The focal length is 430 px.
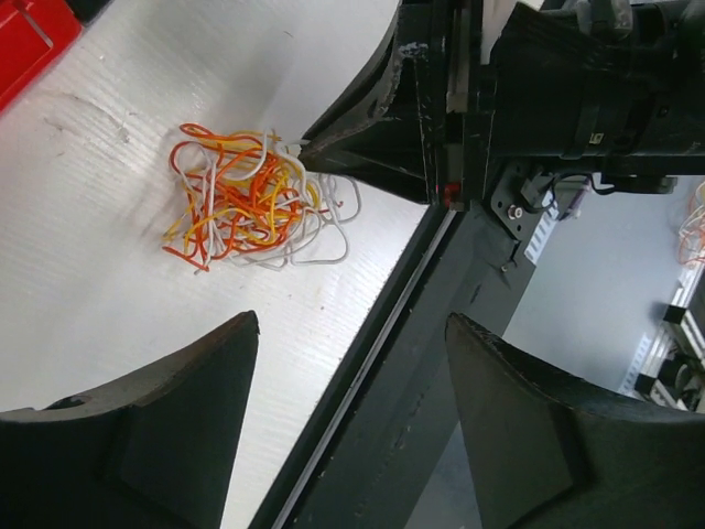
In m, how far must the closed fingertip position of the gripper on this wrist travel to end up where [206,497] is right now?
0.070

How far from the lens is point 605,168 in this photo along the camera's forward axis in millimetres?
347

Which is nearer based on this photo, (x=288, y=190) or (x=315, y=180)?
(x=288, y=190)

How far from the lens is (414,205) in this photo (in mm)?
353

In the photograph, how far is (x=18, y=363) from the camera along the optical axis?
21.8 cm

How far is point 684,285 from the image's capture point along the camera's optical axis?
731 millimetres

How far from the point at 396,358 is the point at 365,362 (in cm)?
3.0

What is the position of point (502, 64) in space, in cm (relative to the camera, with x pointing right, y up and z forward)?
(5.5, 7.7, 16.0)

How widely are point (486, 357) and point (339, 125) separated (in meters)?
0.155

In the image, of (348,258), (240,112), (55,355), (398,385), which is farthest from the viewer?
(398,385)

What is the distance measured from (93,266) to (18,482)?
21.0cm

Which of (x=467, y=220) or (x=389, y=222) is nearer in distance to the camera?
(x=389, y=222)

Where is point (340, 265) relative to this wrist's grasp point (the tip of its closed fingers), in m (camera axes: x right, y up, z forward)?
(-0.009, 0.022, 0.173)

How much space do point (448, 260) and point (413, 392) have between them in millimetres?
123

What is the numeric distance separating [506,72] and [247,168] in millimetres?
161

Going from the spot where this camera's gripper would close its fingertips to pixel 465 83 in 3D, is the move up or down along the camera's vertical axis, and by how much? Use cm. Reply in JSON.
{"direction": "up", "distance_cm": 8.0}

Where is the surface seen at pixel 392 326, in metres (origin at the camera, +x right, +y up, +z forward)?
(0.031, -0.047, 0.366)

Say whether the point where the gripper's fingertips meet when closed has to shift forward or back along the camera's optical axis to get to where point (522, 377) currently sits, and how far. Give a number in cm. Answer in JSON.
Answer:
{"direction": "back", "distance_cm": 6.1}

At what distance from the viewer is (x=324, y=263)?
1.031 feet

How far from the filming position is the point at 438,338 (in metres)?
0.394

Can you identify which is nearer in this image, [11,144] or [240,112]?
[11,144]

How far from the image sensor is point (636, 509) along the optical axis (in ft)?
0.176

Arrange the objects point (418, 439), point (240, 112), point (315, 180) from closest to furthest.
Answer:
1. point (240, 112)
2. point (315, 180)
3. point (418, 439)

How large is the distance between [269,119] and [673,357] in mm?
805

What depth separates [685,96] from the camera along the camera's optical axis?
15.1 cm

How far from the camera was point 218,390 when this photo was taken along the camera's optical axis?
105 millimetres

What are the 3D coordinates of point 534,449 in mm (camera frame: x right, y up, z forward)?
(32, -31, 76)
